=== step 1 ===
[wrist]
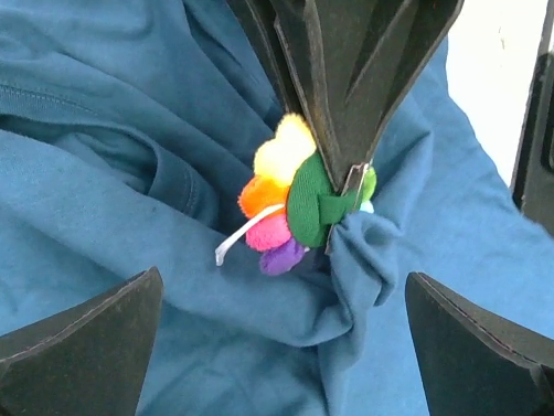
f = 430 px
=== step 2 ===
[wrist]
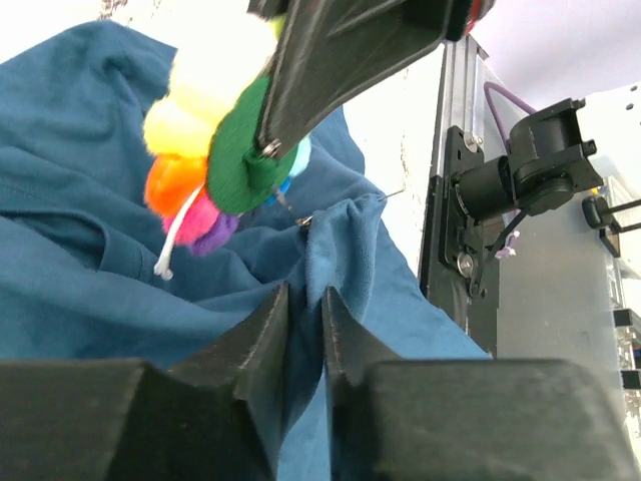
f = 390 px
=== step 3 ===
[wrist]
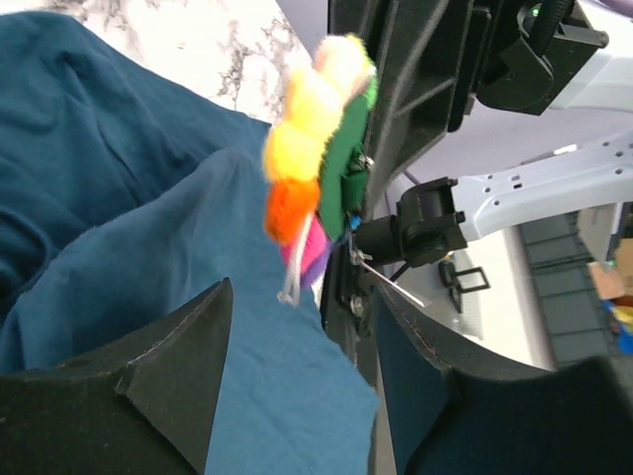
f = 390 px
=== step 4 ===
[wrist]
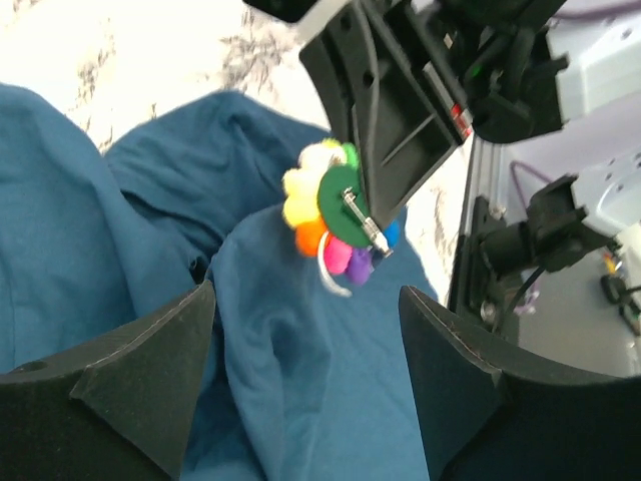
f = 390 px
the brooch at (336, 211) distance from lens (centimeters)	18.4
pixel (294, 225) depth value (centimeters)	17.9
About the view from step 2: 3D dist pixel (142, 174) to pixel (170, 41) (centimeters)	11.6
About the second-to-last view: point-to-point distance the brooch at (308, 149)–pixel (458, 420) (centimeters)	6.3
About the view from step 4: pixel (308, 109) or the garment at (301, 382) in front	garment at (301, 382)
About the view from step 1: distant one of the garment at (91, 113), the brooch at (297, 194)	garment
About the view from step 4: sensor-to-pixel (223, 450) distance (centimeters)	18.1
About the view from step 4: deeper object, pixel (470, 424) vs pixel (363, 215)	pixel (363, 215)
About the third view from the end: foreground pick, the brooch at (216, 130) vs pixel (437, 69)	brooch at (216, 130)
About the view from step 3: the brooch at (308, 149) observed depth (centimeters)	9.0
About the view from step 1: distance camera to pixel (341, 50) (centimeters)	14.3
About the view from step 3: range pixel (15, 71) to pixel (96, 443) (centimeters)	23.0
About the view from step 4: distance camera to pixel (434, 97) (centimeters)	22.3
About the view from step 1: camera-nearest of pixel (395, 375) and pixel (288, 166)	pixel (288, 166)
